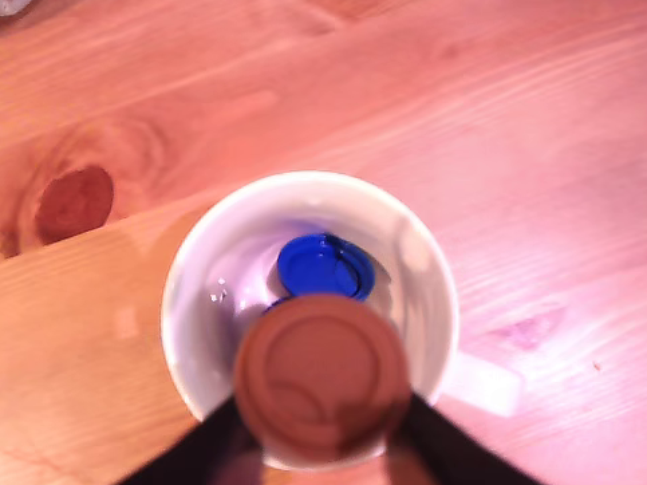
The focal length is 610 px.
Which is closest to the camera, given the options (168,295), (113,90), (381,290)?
(168,295)

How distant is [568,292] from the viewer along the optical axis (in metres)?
0.25

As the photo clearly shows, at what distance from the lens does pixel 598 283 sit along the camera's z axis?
0.25 meters

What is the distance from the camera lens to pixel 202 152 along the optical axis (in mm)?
259

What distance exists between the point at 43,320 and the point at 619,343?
0.23 m

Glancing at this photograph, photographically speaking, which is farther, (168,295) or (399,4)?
(399,4)

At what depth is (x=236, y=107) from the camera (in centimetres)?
26.1

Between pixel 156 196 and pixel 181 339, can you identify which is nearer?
pixel 181 339

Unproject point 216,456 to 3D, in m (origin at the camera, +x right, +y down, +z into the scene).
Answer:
(-0.017, 0.033, 0.094)

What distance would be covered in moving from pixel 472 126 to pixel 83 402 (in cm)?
19.8

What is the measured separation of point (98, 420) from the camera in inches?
9.71

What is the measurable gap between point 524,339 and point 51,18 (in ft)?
0.80

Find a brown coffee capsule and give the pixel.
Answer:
(322, 377)

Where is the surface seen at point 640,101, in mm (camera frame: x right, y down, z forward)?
(129, -58, 259)

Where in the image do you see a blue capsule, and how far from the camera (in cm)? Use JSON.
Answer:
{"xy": [324, 268], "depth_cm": 23.5}

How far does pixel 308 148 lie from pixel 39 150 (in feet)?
0.38

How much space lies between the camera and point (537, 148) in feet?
0.84

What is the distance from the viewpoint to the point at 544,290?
25.0 centimetres

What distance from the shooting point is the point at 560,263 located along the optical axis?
0.825 ft
